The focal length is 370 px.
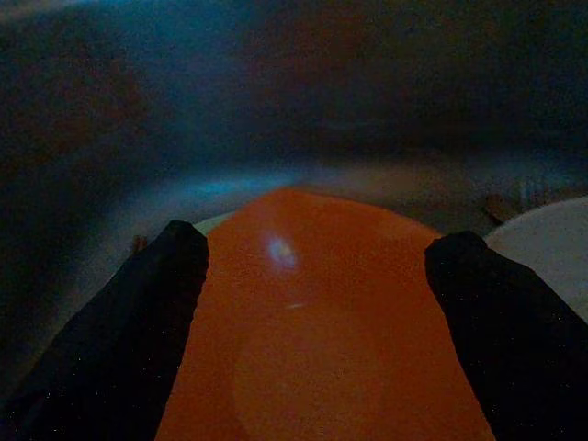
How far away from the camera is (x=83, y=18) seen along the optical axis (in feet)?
0.664

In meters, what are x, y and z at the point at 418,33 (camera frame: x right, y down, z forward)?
(0.071, -0.101, 0.207)

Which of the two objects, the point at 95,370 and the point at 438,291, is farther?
the point at 438,291

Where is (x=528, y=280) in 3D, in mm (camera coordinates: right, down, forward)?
(47, 13, 73)

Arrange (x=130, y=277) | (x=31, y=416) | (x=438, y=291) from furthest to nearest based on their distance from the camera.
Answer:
(x=438, y=291) > (x=130, y=277) > (x=31, y=416)

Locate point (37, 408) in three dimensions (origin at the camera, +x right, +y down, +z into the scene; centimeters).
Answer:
(-3.6, 2.7, 5.2)

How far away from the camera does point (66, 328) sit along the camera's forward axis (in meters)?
0.065

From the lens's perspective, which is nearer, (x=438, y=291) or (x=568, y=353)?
(x=568, y=353)

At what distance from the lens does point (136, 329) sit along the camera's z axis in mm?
65

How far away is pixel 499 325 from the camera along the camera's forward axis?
0.072 meters

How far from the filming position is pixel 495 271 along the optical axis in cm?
7.8

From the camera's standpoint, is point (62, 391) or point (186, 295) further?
point (186, 295)

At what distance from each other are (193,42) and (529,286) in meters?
0.214

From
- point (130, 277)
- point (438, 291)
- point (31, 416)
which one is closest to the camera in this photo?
point (31, 416)

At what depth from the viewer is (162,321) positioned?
7.4 centimetres

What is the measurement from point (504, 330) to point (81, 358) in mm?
75

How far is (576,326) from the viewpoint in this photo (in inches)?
2.44

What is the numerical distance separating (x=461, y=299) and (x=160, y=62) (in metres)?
0.217

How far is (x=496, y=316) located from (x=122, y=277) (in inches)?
2.97

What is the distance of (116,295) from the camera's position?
7.0cm

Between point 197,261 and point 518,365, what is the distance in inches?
2.91

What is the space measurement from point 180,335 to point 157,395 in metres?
0.014

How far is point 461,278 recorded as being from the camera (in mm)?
86
